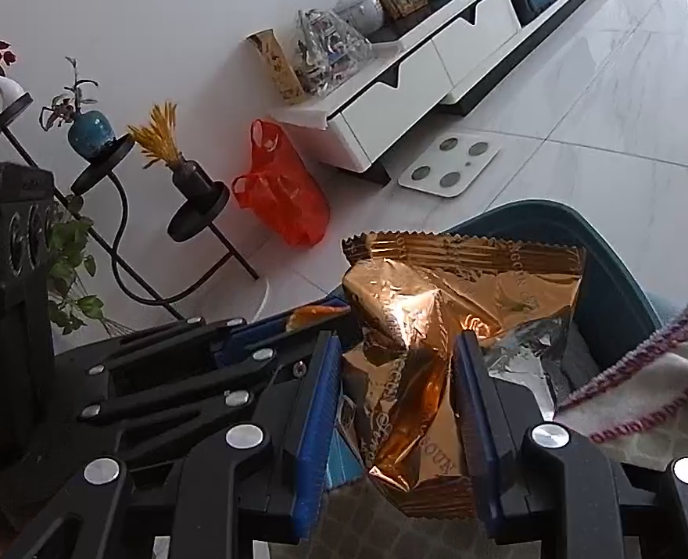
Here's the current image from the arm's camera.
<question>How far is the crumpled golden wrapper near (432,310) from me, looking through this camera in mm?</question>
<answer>roughly 128 mm</answer>
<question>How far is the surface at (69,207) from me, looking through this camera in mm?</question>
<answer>roughly 1249 mm</answer>
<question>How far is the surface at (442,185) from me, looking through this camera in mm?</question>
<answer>roughly 1509 mm</answer>
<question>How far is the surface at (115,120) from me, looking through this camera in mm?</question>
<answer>roughly 1420 mm</answer>
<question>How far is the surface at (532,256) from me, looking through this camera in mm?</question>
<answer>roughly 144 mm</answer>
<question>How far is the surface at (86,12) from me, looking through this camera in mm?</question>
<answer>roughly 1244 mm</answer>
